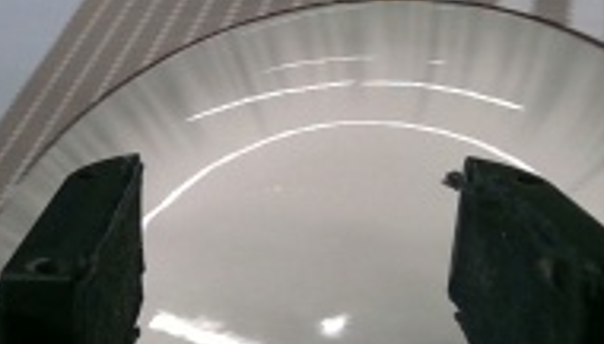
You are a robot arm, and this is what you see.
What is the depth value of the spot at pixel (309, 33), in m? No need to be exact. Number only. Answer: 0.21
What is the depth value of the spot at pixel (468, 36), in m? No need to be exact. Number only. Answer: 0.20
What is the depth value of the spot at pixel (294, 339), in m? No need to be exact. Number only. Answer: 0.18
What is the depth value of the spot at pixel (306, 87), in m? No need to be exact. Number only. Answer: 0.21
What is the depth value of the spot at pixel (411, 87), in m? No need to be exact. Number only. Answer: 0.21
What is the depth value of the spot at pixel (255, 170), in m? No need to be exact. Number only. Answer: 0.21
